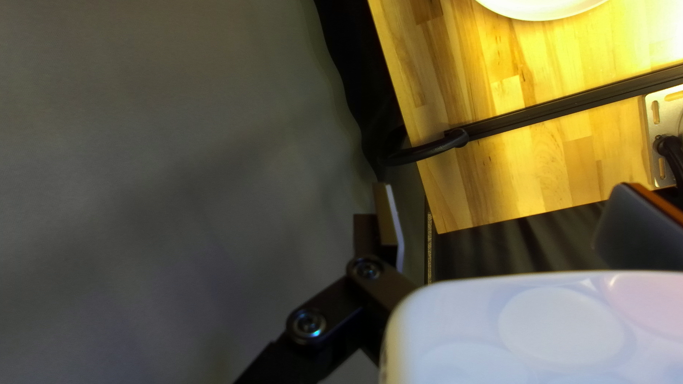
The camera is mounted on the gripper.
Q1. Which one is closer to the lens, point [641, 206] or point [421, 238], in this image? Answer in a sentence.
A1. Point [641, 206] is closer.

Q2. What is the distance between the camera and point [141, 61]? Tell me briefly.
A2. 29.1 centimeters.

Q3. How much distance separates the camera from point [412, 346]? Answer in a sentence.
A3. Point [412, 346] sits about 6.8 centimeters away.

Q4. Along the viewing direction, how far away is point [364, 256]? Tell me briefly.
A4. 10.9 centimeters, roughly.

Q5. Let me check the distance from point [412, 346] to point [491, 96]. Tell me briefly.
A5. About 49.3 centimeters.

